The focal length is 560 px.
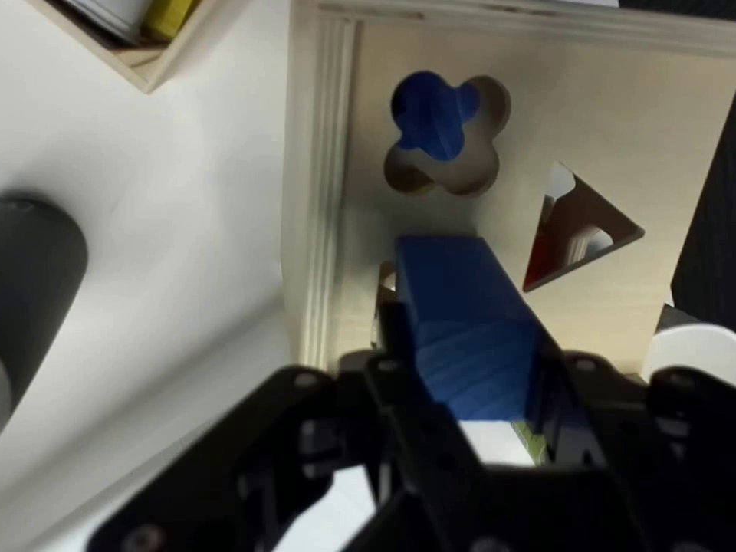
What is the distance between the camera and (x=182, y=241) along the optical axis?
30.2cm

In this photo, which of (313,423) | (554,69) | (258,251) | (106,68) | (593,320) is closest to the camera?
(313,423)

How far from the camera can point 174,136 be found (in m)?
0.278

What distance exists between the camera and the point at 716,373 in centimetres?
27.4

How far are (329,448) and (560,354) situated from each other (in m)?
0.058

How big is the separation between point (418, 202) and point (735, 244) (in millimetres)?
1471

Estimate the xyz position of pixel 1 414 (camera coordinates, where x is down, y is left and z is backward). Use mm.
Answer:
(46, 123, -184)

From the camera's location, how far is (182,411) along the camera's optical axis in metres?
0.320

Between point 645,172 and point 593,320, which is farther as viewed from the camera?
point 593,320

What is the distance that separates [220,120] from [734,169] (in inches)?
53.79

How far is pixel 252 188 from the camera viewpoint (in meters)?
0.297

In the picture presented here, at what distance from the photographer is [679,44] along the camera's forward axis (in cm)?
17.7

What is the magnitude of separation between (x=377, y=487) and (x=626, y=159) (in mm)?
150

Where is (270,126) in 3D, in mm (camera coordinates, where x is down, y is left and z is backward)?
(-76, 50, -285)

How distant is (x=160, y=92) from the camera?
26.9 centimetres

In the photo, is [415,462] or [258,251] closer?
[415,462]

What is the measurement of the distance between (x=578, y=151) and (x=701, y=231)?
1.358 meters

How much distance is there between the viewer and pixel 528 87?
182 mm

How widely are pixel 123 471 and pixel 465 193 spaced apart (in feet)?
0.664

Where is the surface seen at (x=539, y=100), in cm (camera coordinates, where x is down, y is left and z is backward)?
(-5.7, -5.5, -18.5)

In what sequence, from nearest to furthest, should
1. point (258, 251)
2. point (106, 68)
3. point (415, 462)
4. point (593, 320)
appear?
1. point (415, 462)
2. point (593, 320)
3. point (106, 68)
4. point (258, 251)

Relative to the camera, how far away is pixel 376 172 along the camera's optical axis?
0.611ft

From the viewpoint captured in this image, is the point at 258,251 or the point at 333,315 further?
the point at 258,251
